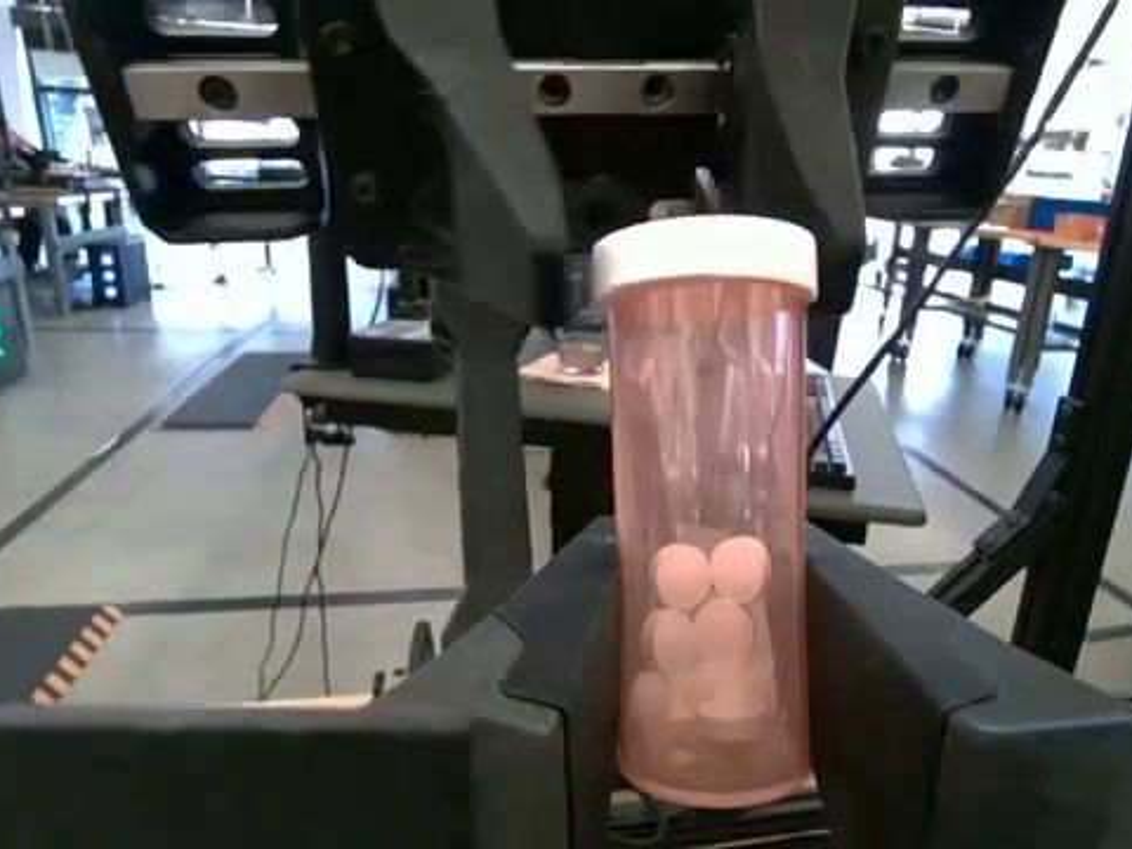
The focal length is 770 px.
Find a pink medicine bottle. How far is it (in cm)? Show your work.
Position in the image: (706, 279)
Opposite edges: (617, 517), (806, 507)
Apparent size = sqrt((806 - 617)^2 + (517 - 507)^2) = 189 px
Real size ≈ 2.2 cm
Depth = focal length * real size / apparent size = 770 * 2.2 / 189 = 9.0 cm
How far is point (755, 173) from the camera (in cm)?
11.1
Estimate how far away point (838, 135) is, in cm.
10.1
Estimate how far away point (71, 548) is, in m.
2.44
